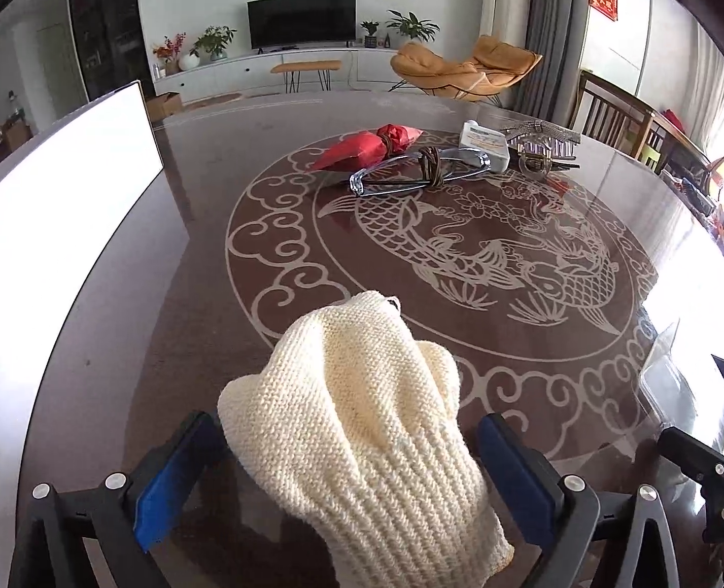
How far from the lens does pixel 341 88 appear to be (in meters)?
2.268

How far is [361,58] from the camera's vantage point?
208.4 centimetres

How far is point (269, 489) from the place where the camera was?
0.212 ft

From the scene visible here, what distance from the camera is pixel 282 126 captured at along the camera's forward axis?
1.021 feet

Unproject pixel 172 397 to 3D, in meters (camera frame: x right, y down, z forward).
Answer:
(-0.083, 0.044, 0.113)

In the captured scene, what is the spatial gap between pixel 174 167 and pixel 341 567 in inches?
13.29

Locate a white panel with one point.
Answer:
(46, 217)

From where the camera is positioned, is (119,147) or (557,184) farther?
(557,184)

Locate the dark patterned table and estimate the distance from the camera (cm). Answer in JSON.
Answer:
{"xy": [198, 288], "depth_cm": 15.3}

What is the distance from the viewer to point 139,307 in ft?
0.470

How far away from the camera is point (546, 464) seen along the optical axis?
2.74 inches

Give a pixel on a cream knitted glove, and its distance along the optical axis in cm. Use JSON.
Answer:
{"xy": [366, 430], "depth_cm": 7.8}

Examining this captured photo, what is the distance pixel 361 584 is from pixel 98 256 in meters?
0.251

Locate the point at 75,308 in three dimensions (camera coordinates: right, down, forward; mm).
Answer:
(-186, 3, 140)

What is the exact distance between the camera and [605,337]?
0.145 metres

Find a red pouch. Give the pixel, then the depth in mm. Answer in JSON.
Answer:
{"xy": [366, 145], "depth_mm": 207}

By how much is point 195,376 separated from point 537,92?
9.431ft

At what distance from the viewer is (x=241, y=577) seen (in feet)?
0.228

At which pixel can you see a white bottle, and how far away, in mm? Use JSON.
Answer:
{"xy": [484, 142], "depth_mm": 271}

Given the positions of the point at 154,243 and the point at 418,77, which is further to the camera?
the point at 418,77

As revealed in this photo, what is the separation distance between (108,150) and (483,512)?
305 millimetres
